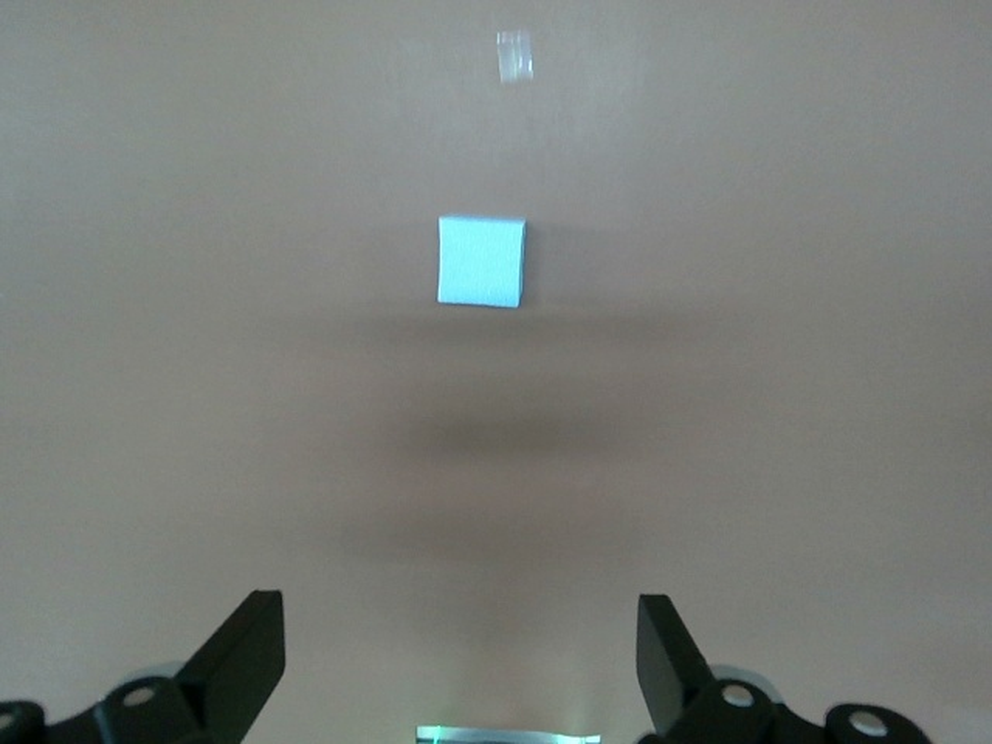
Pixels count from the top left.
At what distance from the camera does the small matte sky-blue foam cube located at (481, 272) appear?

The camera sees the small matte sky-blue foam cube located at (481, 272) at a depth of 446 mm.

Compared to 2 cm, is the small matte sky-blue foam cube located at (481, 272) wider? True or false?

true

